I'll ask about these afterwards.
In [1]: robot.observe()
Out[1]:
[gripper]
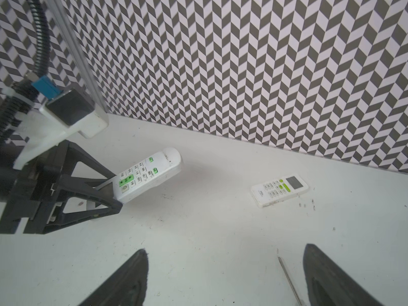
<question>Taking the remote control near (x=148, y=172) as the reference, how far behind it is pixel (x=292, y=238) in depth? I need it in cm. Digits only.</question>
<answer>5.5</answer>
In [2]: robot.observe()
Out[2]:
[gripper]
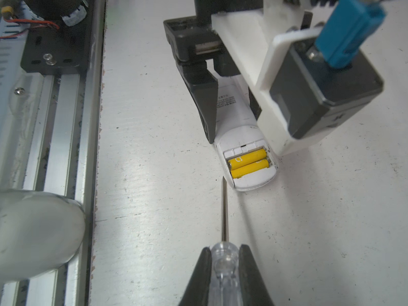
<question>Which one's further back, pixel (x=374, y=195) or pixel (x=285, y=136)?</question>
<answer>pixel (x=374, y=195)</answer>
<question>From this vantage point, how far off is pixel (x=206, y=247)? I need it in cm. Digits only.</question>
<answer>8.4</answer>
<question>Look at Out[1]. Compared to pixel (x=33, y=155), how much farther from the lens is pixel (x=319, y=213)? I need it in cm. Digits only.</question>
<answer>16.9</answer>
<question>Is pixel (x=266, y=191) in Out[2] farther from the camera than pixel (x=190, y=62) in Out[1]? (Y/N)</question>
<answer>N</answer>
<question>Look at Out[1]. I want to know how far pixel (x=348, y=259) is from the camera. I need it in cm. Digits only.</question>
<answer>27.8</answer>
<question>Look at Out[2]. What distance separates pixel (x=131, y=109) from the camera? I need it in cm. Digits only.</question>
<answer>23.1</answer>
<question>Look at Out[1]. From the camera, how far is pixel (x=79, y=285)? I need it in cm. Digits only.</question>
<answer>29.9</answer>
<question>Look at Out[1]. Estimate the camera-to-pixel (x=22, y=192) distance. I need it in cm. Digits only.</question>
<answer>17.6</answer>
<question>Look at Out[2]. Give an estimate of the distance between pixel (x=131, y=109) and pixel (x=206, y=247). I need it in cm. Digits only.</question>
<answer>19.9</answer>
